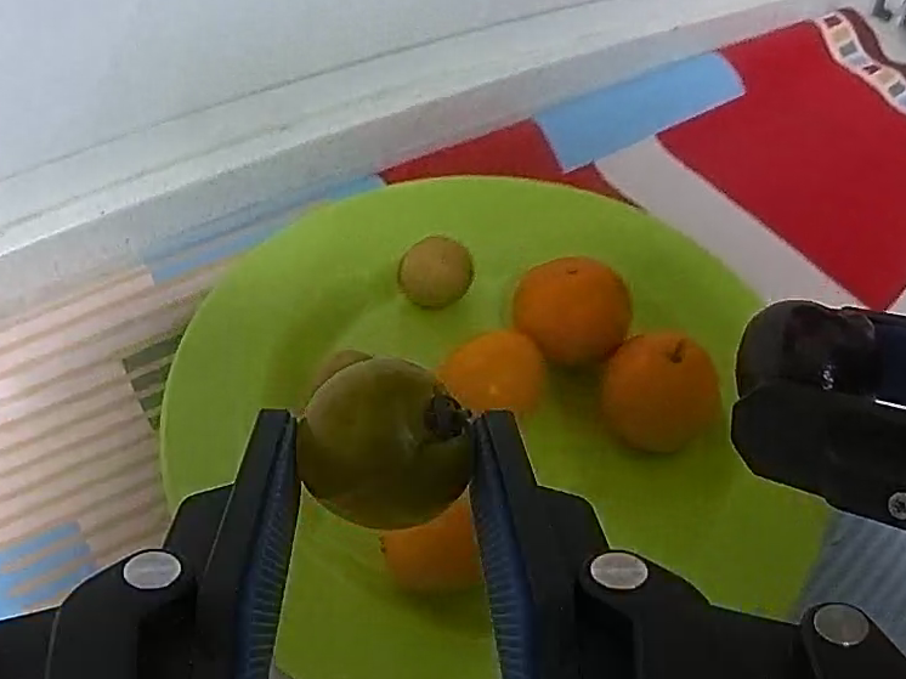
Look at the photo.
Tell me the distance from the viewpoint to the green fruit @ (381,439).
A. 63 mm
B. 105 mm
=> B. 105 mm
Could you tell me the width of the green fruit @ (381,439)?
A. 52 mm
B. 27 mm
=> B. 27 mm
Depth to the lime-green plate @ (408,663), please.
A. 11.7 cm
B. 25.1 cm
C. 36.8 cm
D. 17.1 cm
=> D. 17.1 cm
